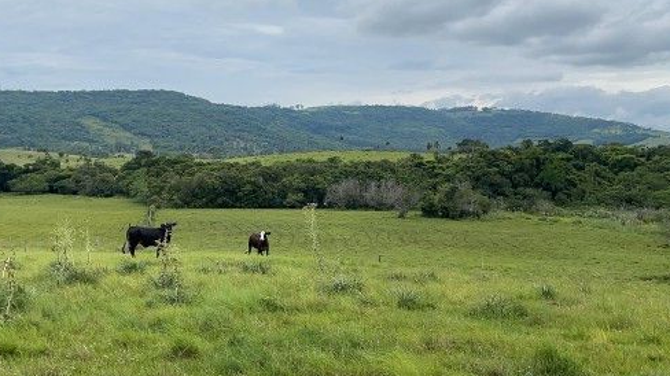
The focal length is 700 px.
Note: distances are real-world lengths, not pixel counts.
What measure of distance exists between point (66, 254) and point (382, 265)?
13851 millimetres

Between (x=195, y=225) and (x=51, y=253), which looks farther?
(x=195, y=225)

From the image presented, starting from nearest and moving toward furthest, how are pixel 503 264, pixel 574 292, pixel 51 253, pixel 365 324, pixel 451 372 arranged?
1. pixel 451 372
2. pixel 365 324
3. pixel 574 292
4. pixel 51 253
5. pixel 503 264

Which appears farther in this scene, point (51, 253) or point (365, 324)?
point (51, 253)

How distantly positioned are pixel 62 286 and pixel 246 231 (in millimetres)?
52592

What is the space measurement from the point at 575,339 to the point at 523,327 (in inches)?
39.6

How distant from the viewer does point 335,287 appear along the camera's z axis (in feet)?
51.3

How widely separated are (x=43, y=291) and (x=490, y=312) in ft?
29.5

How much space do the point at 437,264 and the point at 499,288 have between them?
24.9 meters

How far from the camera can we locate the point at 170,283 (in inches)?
620

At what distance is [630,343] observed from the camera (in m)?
11.1

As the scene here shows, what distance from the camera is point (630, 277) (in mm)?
41289

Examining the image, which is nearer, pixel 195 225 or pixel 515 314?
pixel 515 314

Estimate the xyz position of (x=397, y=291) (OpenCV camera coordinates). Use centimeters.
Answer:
(134, 224, 1511)

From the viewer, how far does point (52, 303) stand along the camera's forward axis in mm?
12520

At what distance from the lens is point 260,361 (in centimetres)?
881

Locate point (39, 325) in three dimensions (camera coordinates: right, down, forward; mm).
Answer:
(-4677, 2183, 10991)

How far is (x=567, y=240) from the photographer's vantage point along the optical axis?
66.3 m

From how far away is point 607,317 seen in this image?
12957 millimetres

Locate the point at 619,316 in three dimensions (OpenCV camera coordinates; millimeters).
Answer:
(5293, 2391, 13078)

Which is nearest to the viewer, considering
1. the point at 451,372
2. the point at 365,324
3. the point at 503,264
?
the point at 451,372

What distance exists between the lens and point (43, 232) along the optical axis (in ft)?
203

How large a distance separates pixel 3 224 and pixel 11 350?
6571cm
